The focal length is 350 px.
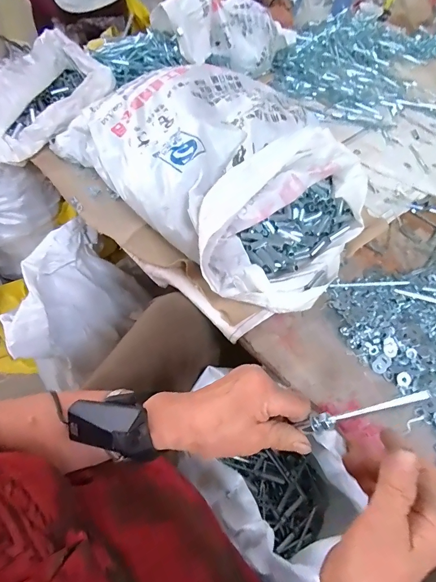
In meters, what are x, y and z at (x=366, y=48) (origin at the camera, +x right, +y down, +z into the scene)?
(0.588, -0.962, 1.374)

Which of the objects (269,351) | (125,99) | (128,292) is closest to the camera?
(269,351)

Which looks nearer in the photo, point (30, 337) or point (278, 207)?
point (278, 207)

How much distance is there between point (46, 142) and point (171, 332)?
1.683 ft

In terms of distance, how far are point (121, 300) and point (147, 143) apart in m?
0.34

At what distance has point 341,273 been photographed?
59.6 cm

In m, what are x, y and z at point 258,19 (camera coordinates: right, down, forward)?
(0.118, -0.780, 0.996)

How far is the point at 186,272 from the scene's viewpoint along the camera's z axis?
53.4 cm

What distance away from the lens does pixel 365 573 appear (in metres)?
0.23

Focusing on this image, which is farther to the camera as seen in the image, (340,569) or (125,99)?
(125,99)

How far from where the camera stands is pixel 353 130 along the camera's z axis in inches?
37.92

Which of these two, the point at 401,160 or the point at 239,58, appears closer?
the point at 401,160

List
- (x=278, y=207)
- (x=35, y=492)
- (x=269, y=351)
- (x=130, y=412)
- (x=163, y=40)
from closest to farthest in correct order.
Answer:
(x=35, y=492) → (x=130, y=412) → (x=269, y=351) → (x=278, y=207) → (x=163, y=40)

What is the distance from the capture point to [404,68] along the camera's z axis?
4.368 ft

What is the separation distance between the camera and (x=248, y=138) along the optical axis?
0.56 m

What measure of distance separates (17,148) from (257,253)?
1.834 ft

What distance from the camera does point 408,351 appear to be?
1.549 ft

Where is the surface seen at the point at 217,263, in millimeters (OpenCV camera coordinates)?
(0, -40, 493)

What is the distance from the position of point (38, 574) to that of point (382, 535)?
0.22m

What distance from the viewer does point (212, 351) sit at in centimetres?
49.8

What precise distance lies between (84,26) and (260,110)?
6.676 ft

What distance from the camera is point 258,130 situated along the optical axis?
0.58m

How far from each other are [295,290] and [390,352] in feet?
0.50
